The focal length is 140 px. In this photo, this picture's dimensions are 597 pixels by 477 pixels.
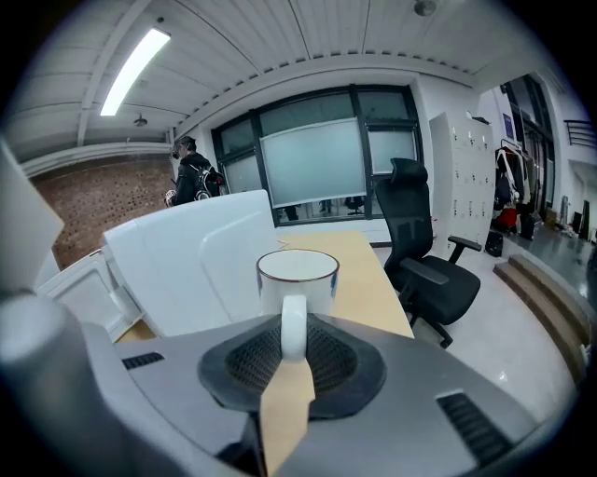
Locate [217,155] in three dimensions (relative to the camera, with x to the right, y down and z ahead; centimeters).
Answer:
(-163.4, -174.5, 243.8)

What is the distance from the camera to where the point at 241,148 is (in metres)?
2.366

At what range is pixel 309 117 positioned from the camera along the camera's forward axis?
6.455 feet

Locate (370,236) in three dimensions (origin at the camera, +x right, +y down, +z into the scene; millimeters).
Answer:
(1286, -55, 2292)

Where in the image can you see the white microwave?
(191, 261)

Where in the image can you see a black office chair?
[423, 249]

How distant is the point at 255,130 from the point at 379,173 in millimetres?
2325

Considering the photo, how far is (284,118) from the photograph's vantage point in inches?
80.50

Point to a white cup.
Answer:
[297, 275]

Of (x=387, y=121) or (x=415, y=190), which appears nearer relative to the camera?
(x=415, y=190)

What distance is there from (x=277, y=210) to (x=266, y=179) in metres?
0.624

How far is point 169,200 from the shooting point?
111.9 centimetres

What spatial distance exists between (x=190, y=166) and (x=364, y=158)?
2.400 m

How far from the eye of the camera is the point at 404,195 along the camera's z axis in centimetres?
75.8

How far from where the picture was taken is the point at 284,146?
7.298 feet

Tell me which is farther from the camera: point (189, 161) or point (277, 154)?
point (277, 154)

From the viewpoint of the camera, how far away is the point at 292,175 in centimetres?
239.3

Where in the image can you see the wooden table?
(359, 279)

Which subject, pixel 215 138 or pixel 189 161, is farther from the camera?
pixel 215 138

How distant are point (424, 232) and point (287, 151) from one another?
2344mm

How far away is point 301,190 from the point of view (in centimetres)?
246.8
